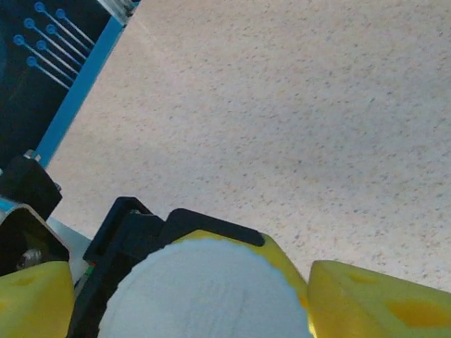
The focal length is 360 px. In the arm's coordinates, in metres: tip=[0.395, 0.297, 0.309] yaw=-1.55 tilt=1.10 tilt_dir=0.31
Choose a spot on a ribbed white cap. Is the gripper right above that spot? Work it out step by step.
Ribbed white cap: pixel (202, 304)
Spot straight below the gripper: (190, 280)
Error right in the image ≈ 0.011 m
Error up in the image ≈ -0.009 m
Image right, in the arm's axes = (cos(yaw), sin(yaw)) = (cos(-1.55), sin(-1.55)) = (0.021, -1.000)
Image up, in the arm's axes = (-sin(yaw), cos(yaw)) = (1.000, 0.021)
Move = error right * image right + error up * image up = 0.011 * (0.021, -1.000) + (-0.009) * (1.000, 0.021) = (-0.009, -0.011) m
Goal = tip + move = (0.395, 0.297) + (-0.009, -0.011) = (0.386, 0.286) m
Distance to move = sqrt((-0.009)^2 + (-0.011)^2) = 0.014 m
Lined up (within 0.02 m)? 0.014 < 0.02, so yes
